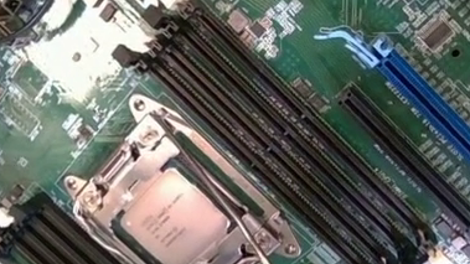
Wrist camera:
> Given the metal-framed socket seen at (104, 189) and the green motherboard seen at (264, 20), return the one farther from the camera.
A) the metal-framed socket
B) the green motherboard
A)
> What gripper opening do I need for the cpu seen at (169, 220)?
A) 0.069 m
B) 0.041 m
B)
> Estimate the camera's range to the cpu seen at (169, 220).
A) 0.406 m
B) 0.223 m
B)
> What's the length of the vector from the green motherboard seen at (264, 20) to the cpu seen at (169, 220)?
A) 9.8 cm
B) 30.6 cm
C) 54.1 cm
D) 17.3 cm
A)
